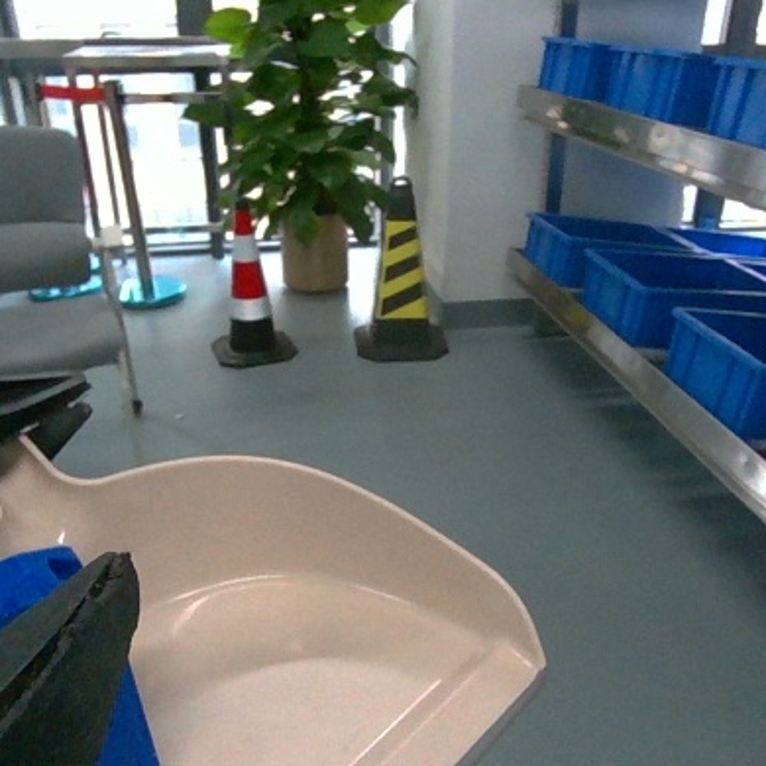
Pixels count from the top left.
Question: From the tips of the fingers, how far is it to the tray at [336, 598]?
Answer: Straight-line range from the fingertips to the tray at [336, 598]: 231 millimetres.

